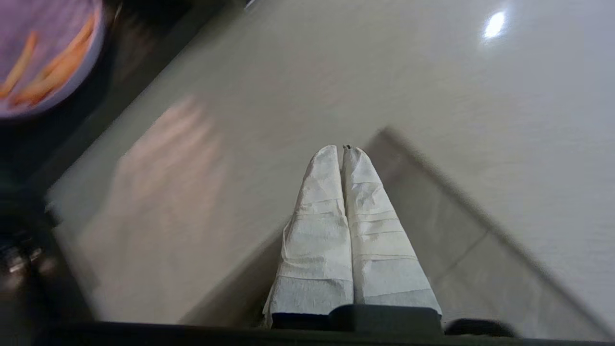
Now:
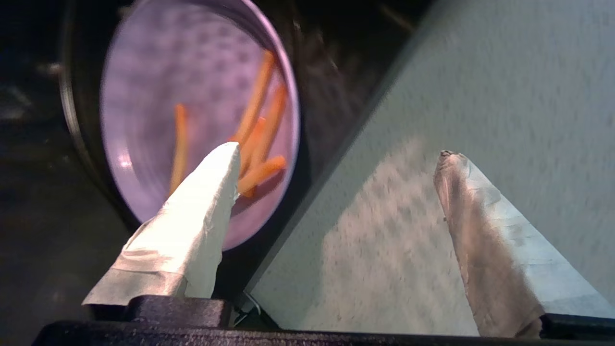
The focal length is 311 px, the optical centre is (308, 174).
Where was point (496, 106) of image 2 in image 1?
[229, 82]
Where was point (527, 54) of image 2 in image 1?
[246, 57]
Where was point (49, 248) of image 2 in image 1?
out of view
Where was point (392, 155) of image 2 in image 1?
[173, 104]
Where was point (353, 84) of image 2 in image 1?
[148, 48]
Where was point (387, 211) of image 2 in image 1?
[163, 139]
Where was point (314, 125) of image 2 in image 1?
[120, 66]
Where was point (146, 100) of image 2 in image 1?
[13, 33]
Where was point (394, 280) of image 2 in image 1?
[158, 187]
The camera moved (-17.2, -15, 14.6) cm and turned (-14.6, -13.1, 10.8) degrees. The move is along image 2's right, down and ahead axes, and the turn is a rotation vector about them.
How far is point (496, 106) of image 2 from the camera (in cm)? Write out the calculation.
Same point in image 1: (229, 82)
Lens distortion: small
Corrected for the turn = (229, 82) rotated by (14.6, 13.1, -10.8) degrees = (273, 4)
Disparity in x = 273 − 496 = -223 px
Pixels from centre = 273 − 308 = -35 px
Depth = (focal length × move right − pixels from centre × move ahead) ÷ disparity = (311 × (-17.2) − (-35) × 14.6) ÷ (-223) = (-5349.2 − (-511)) ÷ (-223) = -4838.2 ÷ (-223) = 21.7 cm
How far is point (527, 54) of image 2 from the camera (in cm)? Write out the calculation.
Same point in image 1: (246, 57)
Lens distortion: small
Corrected for the turn = (246, 57) rotated by (14.6, 13.1, -10.8) degrees = (283, -31)
Disparity in x = 283 − 527 = -244 px
Pixels from centre = 283 − 308 = -25 px
Depth = (focal length × move right − pixels from centre × move ahead) ÷ disparity = (311 × (-17.2) − (-25) × 14.6) ÷ (-244) = (-5349.2 − (-365)) ÷ (-244) = -4984.2 ÷ (-244) = 20.4 cm
